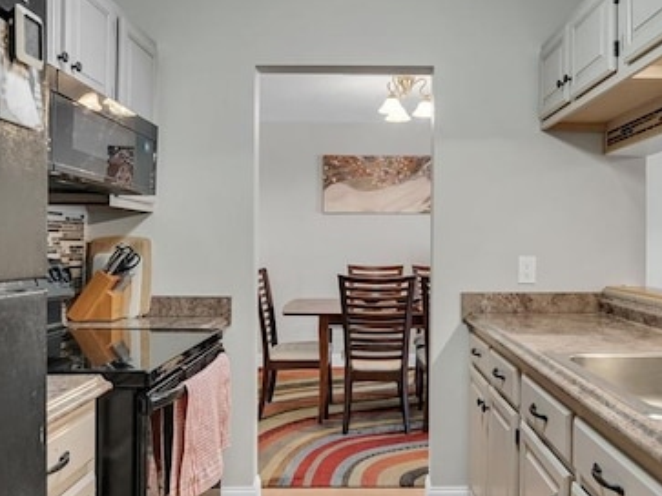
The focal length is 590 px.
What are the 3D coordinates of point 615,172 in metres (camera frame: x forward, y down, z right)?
(2.54, -0.34, 1.29)

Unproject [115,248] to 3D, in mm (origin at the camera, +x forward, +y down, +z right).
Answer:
(2542, 0, -880)

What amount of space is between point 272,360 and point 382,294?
0.87m

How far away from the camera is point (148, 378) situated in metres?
1.54

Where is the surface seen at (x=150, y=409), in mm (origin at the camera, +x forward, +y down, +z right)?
(1547, 402, -445)

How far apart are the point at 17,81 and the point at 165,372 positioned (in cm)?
105

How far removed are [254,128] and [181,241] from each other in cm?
59

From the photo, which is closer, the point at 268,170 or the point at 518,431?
the point at 518,431

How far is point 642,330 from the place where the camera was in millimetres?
2030

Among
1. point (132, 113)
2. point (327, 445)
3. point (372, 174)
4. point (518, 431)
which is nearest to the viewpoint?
point (518, 431)

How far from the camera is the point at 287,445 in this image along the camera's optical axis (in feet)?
11.3

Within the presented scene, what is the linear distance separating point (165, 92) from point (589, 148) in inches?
75.6

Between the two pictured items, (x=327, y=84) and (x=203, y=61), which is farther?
(x=327, y=84)

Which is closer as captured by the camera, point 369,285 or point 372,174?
point 369,285

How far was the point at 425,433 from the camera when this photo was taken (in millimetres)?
3581

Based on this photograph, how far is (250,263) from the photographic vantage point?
8.71ft

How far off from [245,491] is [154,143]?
155 centimetres

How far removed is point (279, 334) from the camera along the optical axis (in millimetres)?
5665

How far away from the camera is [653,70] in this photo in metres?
1.59

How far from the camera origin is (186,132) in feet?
8.73

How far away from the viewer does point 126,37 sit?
2.35 meters

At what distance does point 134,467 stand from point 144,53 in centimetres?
172

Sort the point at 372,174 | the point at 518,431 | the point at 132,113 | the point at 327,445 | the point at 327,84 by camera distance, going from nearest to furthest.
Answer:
1. the point at 518,431
2. the point at 132,113
3. the point at 327,445
4. the point at 327,84
5. the point at 372,174
